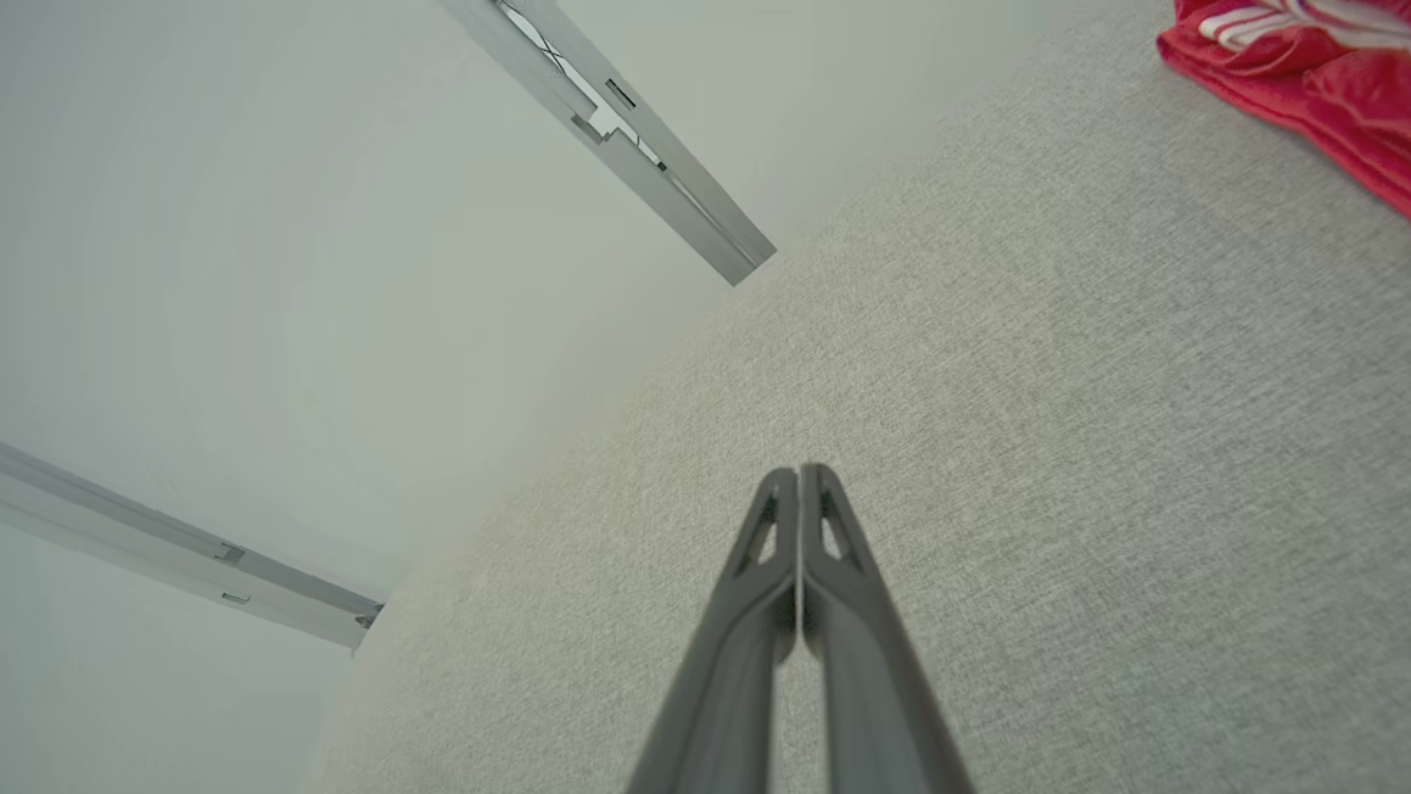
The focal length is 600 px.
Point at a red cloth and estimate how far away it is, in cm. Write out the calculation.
Position in the image: (1360, 99)
Opposite edges: (1341, 165), (1394, 48)
Size in the image = √((1394 − 1341)² + (165 − 48)²) = 128 px
True size ≈ 3.6 cm
Depth = focal length × true size / size in the image = 600 × 3.6 / 128 = 16.9 cm
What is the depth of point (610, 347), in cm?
82.3
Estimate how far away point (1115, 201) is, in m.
0.224
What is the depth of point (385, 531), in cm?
104.2
